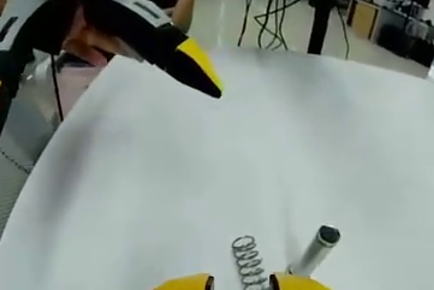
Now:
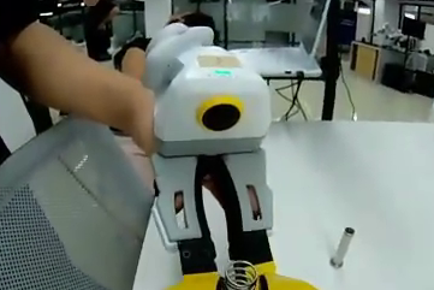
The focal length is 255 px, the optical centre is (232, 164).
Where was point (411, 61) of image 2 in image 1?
[411, 28]
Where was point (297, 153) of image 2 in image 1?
[265, 83]
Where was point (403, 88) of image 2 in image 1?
[399, 52]
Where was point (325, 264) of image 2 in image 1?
hidden
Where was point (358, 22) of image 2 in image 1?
out of view
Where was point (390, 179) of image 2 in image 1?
[393, 137]
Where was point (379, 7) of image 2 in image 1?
out of view
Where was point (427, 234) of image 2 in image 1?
out of view
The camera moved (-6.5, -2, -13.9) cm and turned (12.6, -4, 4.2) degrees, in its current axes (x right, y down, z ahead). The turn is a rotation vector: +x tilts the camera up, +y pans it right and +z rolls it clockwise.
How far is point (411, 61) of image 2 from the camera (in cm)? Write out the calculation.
Match in image 1: (411, 28)
Lens distortion: too large to triangulate
Depth ≈ 387.8 cm
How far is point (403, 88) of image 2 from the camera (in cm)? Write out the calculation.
Match in image 1: (399, 52)
Lens distortion: too large to triangulate
Depth ≈ 403.5 cm
